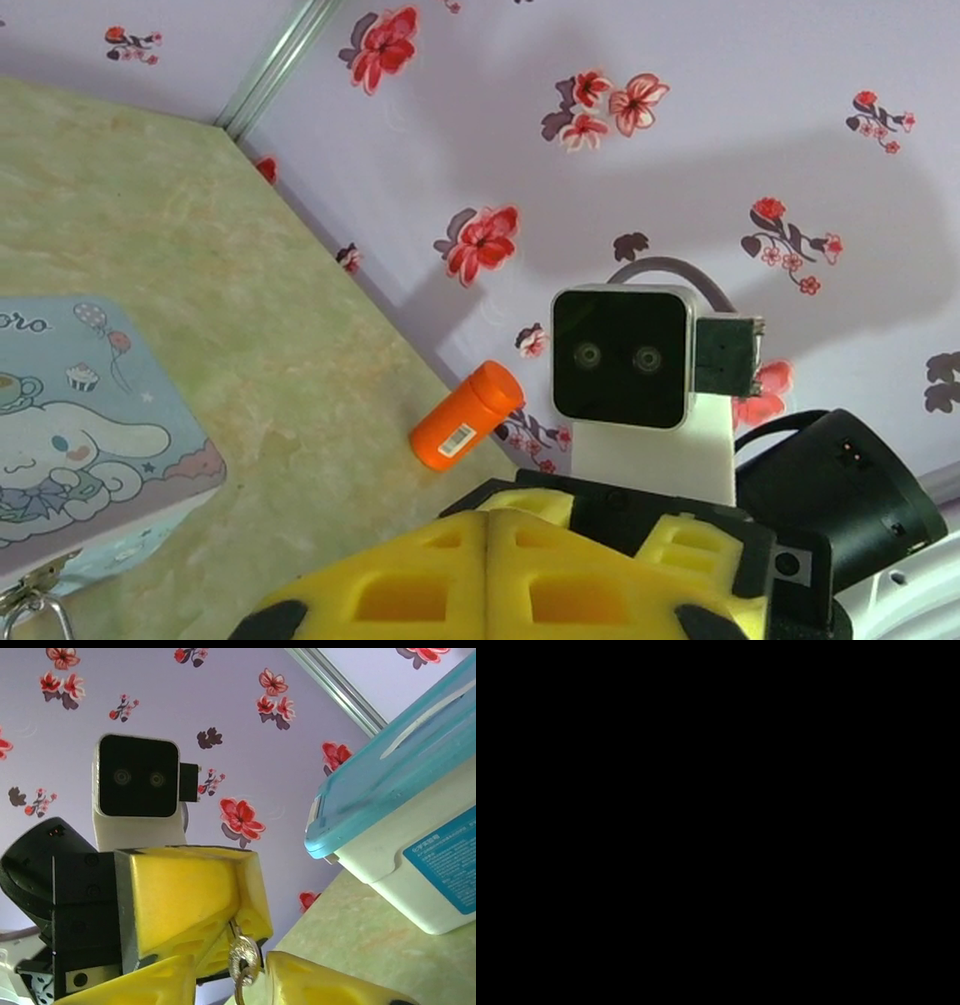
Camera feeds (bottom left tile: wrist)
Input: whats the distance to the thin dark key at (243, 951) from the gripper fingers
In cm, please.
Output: 0.6
